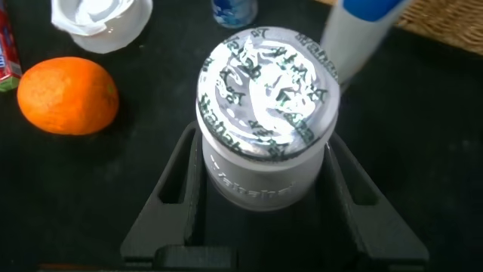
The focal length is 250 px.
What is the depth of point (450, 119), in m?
0.21
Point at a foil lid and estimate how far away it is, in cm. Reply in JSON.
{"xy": [267, 100], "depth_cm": 8.1}
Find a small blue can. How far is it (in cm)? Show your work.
Pixel: (237, 15)
Edge pixels: (213, 14), (256, 14)
Size in pixels = 256 - 213 = 43 px
Actual size ≈ 4.4 cm
Distance from the camera = focal length * actual size / size in pixels = 250 * 4.4 / 43 = 25.6 cm
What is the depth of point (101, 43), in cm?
26.5
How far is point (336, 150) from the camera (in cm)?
11.6
